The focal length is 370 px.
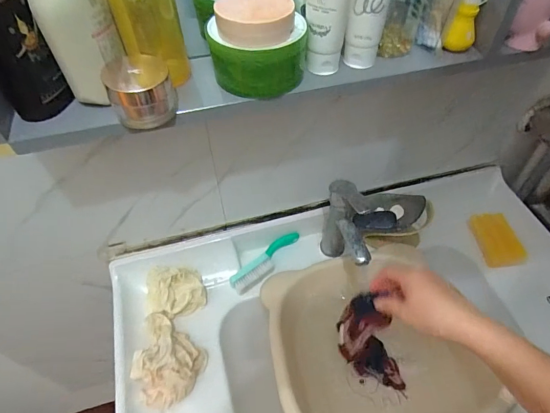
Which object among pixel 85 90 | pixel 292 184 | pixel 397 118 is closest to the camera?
pixel 85 90

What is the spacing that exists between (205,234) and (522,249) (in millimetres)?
599

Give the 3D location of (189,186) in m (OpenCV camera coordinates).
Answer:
(-0.140, -0.032, 0.615)

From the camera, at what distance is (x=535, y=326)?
0.623 m

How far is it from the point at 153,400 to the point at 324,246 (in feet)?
1.244

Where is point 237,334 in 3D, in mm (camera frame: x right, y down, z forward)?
(-66, 227, 661)

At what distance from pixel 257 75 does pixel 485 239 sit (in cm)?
57.2

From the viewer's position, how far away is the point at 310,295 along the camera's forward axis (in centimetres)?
67.9

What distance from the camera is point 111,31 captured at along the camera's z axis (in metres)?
0.356

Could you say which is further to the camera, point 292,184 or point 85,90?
point 292,184

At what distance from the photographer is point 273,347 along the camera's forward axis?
554 millimetres

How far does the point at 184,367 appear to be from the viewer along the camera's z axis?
551 mm

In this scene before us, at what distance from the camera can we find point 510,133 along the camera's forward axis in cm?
72.5

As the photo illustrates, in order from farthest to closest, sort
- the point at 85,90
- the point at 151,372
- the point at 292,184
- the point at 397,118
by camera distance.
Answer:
the point at 292,184 > the point at 397,118 > the point at 151,372 > the point at 85,90

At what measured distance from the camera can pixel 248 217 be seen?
0.696 metres

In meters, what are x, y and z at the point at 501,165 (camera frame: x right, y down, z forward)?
(0.483, -0.087, 0.766)

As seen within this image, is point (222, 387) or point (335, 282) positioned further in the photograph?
point (335, 282)

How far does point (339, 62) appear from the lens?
419mm

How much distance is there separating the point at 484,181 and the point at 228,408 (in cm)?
65.8

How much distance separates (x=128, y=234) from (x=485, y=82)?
25.89 inches

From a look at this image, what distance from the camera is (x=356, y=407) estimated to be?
0.569 metres

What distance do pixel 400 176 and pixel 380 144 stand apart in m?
0.099
